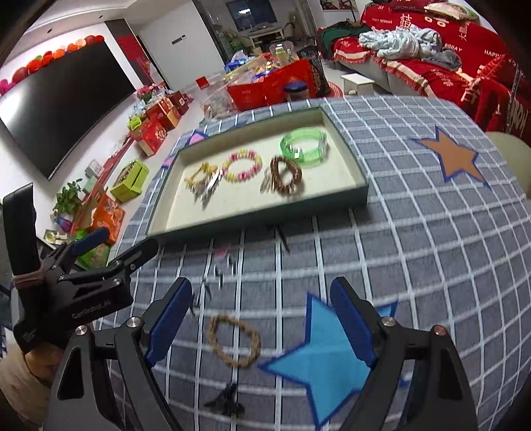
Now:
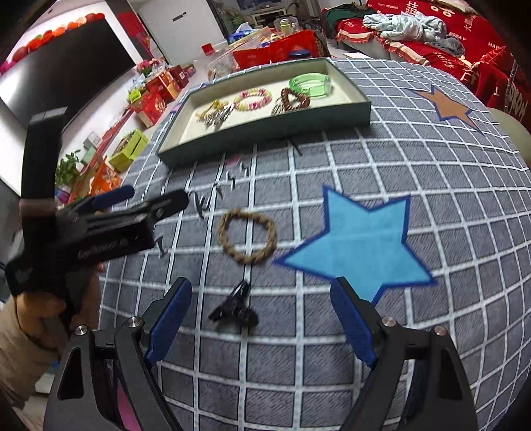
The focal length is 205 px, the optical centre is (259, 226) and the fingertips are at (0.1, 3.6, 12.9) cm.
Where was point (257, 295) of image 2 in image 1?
[243, 392]
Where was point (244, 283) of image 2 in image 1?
[232, 383]
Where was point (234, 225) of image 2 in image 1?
[222, 328]
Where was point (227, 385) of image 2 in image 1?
out of view
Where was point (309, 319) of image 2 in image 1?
[285, 413]
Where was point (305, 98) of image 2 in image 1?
[297, 171]
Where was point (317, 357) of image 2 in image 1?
out of view
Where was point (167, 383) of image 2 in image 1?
out of view
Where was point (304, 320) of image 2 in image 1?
[281, 413]
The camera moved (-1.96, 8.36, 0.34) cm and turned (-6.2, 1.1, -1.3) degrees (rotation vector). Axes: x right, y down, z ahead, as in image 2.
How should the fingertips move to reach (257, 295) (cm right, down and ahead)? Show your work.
Match in image 1: (243, 392)
Lens distortion: too large to triangulate
Estimated depth ~ 15.7 cm
Right of the camera ~ -0.2 cm
Down from the camera ~ 5.5 cm
From the fingertips = (right, down, depth) - fingertips = (-0.2, 5.5, 15.7) - (0.1, 3.6, 12.9) = (-0.3, 1.9, 2.8) cm
If I closed now, would that point be between the fingertips? no
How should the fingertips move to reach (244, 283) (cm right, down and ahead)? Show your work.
Match in image 1: (232, 383)
Lens distortion: too large to triangulate
Estimated depth ~ 15.8 cm
Right of the camera ~ -1.3 cm
Down from the camera ~ 4.5 cm
From the fingertips = (right, down, depth) - fingertips = (-1.3, 4.5, 15.8) - (0.1, 3.6, 12.9) = (-1.4, 0.9, 2.9) cm
If I closed now, would that point be between the fingertips? no
